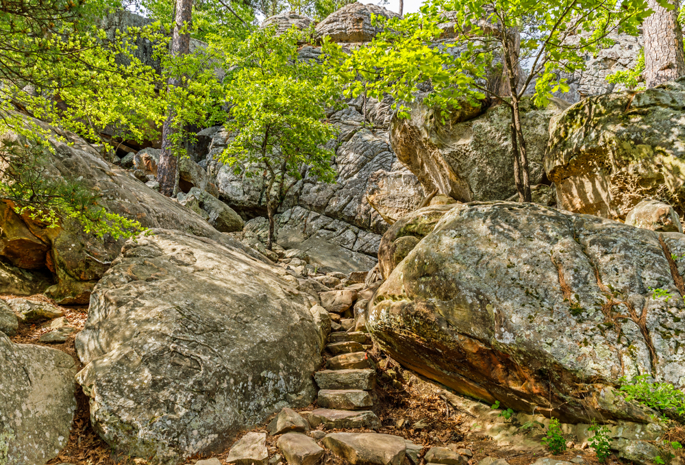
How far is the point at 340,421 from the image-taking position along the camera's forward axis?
469 cm

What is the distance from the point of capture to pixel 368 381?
558cm

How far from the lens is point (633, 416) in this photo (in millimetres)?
3799

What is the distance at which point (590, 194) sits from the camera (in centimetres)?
711

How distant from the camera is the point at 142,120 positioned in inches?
640

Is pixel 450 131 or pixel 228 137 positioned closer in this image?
pixel 450 131

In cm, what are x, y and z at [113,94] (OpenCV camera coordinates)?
(-562, -338, 859)

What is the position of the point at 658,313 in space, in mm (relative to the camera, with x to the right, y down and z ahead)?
(3788, 977, 4195)

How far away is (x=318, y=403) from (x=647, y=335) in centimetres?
433

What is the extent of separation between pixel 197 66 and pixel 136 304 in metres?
15.0

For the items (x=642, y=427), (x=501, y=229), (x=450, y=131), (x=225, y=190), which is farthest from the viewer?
(x=225, y=190)

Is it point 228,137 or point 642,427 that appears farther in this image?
point 228,137

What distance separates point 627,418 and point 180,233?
7837 millimetres

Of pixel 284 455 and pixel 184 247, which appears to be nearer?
pixel 284 455

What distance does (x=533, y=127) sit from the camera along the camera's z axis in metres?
9.01

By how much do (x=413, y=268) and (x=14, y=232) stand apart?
23.4 feet

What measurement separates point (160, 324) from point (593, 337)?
5561 millimetres

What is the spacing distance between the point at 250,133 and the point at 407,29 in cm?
795

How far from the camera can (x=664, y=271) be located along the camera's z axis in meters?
4.49

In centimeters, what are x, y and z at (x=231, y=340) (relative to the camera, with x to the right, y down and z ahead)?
(-162, 158, 513)

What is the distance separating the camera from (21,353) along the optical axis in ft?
13.8

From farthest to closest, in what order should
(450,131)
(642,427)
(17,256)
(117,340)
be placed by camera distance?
(450,131)
(17,256)
(117,340)
(642,427)

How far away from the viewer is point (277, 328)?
580cm
